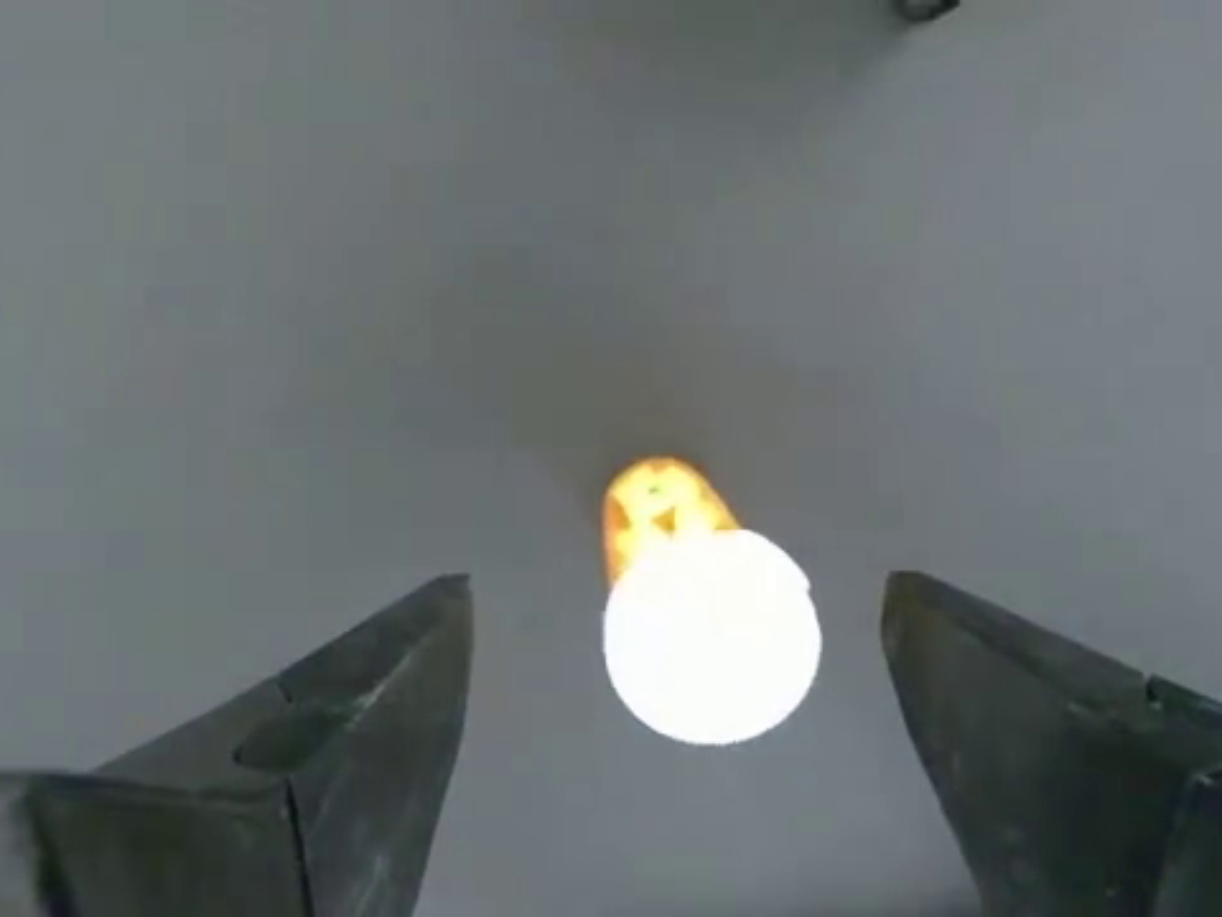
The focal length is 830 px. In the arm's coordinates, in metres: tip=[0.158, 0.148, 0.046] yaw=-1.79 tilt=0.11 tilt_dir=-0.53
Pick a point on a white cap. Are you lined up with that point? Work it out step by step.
White cap: pixel (709, 625)
Spot straight below the gripper: (674, 604)
Offset right in the image ≈ 0.003 m
Offset up in the image ≈ 0.000 m
Image right, in the arm's axes = (cos(yaw), sin(yaw)) = (cos(-1.79), sin(-1.79)) = (-0.217, -0.976)
Image up, in the arm's axes = (-sin(yaw), cos(yaw)) = (0.976, -0.217)
Move = offset right · image right + offset up · image up = 0.003 · (-0.217, -0.976) + 0.000 · (0.976, -0.217) = (-0.001, -0.003) m
Goal = tip + move = (0.158, 0.148) + (-0.001, -0.003) = (0.157, 0.145) m
Distance to move = √((-0.001)² + (-0.003)²) = 0.003 m
Lined up (within 0.02 m)? 0.003 < 0.02, so yes
